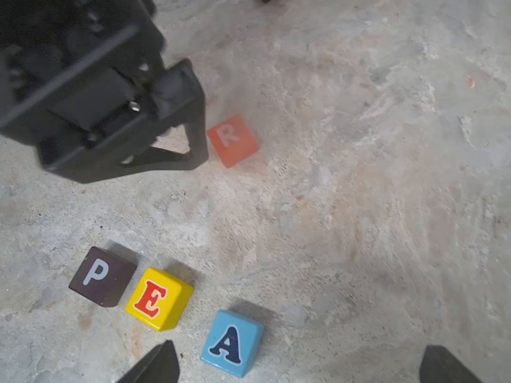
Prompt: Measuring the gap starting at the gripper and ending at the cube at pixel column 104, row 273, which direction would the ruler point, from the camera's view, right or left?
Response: left

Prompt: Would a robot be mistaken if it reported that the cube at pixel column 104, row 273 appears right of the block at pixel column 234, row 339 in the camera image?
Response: yes

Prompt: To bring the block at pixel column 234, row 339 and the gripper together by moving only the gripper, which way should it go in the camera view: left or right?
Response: left

